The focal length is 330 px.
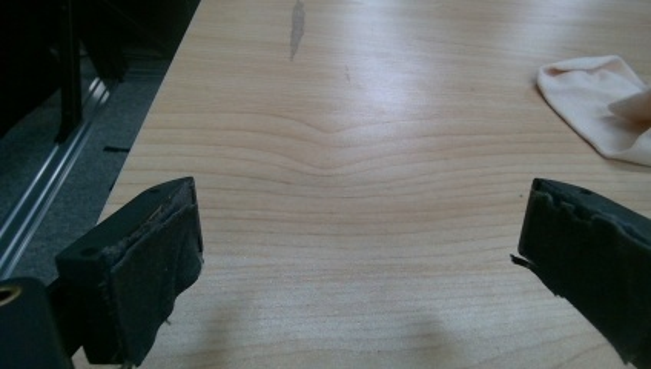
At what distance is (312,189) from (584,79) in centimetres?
19.2

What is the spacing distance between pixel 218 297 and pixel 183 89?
0.12 metres

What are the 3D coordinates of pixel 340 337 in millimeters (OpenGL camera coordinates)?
(5, -50, -108)

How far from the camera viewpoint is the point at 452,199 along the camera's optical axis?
0.15 m

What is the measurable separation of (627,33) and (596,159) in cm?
19.3

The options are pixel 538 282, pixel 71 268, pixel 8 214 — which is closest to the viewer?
pixel 71 268

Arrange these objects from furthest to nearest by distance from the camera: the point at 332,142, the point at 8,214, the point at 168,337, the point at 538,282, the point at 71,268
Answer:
the point at 8,214 → the point at 332,142 → the point at 538,282 → the point at 168,337 → the point at 71,268

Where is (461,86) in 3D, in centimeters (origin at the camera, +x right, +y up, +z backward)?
(8.5, 6.1, -20.7)

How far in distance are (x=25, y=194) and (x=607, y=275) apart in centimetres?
97.5

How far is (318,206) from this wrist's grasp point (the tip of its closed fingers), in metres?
0.03

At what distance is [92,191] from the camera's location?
0.78 m

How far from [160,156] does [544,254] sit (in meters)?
0.15

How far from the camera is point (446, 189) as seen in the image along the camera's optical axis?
0.498 ft

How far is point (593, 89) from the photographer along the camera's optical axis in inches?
7.97

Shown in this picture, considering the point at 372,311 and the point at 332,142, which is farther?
the point at 332,142

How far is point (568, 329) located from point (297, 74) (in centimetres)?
17.7

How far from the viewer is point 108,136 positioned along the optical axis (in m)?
0.89

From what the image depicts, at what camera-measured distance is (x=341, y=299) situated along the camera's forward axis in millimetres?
116

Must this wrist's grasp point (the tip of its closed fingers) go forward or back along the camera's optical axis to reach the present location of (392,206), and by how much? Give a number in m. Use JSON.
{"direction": "forward", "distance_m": 0.030}

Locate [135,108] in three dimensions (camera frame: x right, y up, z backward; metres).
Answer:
(-0.561, 0.226, -0.979)

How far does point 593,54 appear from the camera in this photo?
0.25 metres

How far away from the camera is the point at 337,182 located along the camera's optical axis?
149 mm

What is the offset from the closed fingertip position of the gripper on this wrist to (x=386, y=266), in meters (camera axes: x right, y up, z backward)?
(0.013, -0.023, -0.012)

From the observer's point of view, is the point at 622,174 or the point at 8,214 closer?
the point at 622,174

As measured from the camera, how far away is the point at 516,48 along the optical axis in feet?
0.81

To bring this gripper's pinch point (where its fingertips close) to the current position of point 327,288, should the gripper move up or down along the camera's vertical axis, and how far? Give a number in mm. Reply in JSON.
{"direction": "down", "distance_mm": 29}

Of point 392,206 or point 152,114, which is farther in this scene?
point 152,114
